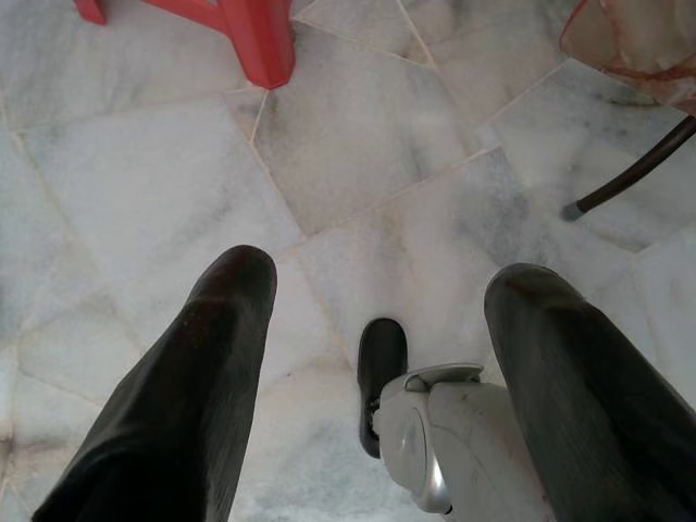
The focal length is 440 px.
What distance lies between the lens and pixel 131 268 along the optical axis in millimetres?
652

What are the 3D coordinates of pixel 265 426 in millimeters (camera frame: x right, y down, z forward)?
(-121, 244, 639)

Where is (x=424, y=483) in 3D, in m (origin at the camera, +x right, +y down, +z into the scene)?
(0.047, 0.143, 0.278)

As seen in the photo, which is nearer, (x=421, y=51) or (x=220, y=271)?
(x=220, y=271)

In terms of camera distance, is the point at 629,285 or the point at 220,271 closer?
the point at 220,271

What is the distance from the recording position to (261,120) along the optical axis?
0.68 meters

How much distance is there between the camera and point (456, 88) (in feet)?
2.28

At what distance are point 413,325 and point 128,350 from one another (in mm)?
418

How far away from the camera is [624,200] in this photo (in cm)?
69.1

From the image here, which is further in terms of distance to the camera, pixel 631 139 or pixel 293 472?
pixel 631 139

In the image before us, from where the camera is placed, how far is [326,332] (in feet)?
2.14

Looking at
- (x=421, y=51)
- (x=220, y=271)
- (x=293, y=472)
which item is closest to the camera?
(x=220, y=271)

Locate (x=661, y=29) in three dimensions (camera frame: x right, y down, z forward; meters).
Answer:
(0.269, -0.196, 0.381)

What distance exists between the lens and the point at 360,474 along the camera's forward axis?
0.64m

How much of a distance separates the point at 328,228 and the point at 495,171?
0.894 ft

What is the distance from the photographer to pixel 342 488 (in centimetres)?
63.7

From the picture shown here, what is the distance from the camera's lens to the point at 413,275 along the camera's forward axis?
66.4 centimetres

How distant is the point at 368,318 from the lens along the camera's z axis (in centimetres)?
65.6

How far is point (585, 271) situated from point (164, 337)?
72.6 centimetres

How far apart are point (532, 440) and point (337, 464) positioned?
621mm

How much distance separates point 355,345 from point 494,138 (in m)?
0.38

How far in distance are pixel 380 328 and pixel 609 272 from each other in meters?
0.37

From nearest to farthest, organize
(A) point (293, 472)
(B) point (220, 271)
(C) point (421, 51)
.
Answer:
(B) point (220, 271)
(A) point (293, 472)
(C) point (421, 51)
